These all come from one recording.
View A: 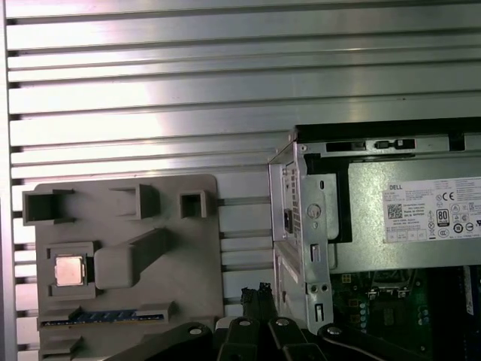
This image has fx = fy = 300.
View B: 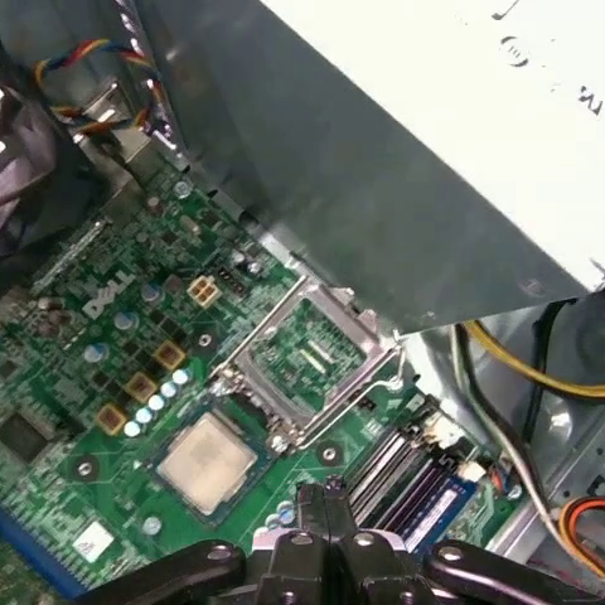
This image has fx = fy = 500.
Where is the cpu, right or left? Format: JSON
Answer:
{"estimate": "left"}
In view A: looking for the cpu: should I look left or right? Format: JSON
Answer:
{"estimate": "left"}
